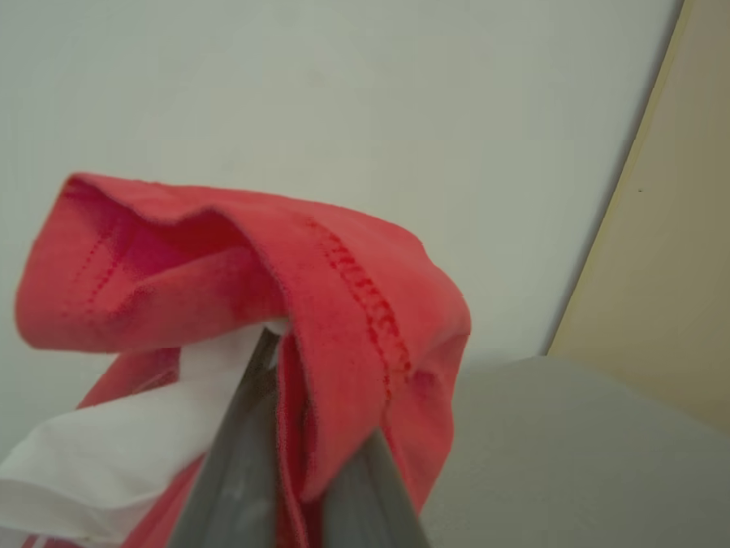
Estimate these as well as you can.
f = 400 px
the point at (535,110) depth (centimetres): 66.5
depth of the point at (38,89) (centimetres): 31.5
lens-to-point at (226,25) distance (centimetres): 38.2
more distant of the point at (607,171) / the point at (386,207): point at (607,171)
